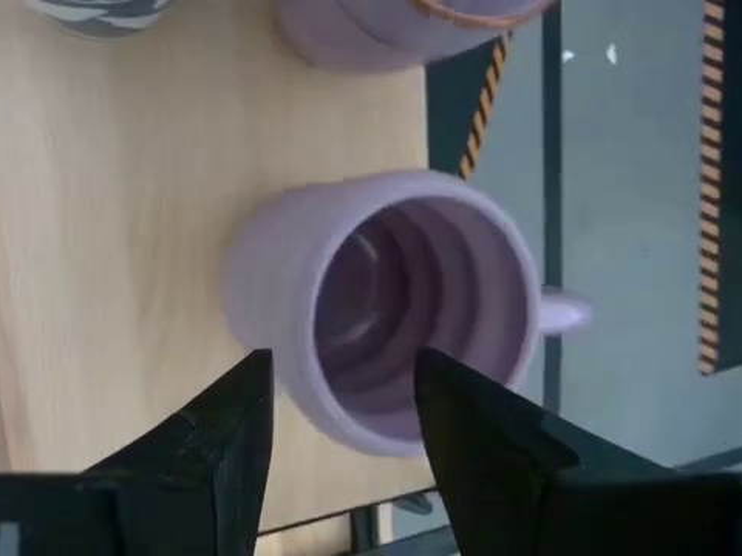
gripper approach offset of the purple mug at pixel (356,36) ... 0.082 m
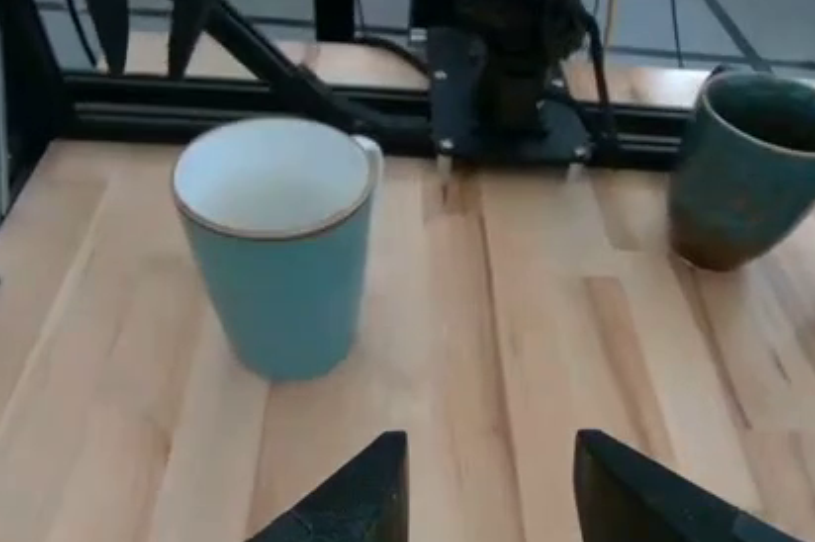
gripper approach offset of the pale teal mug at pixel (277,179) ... 0.216 m
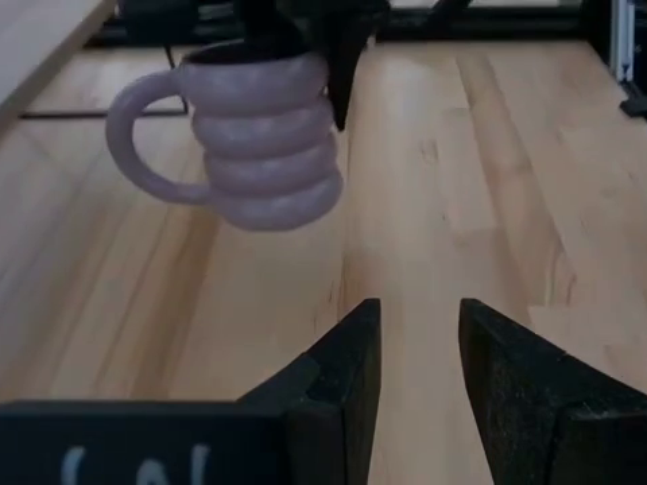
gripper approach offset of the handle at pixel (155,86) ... 0.134 m
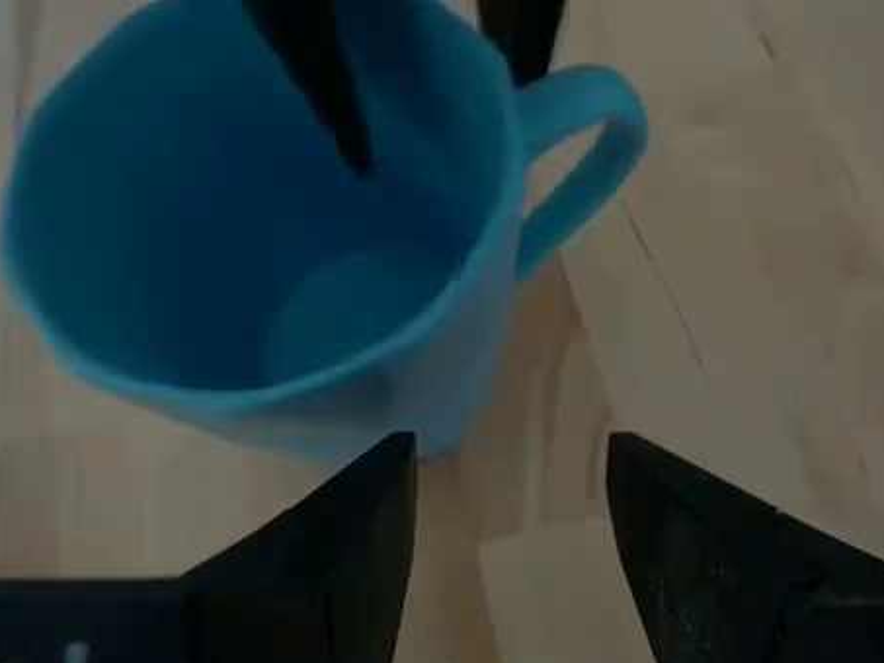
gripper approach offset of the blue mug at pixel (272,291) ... 0.068 m
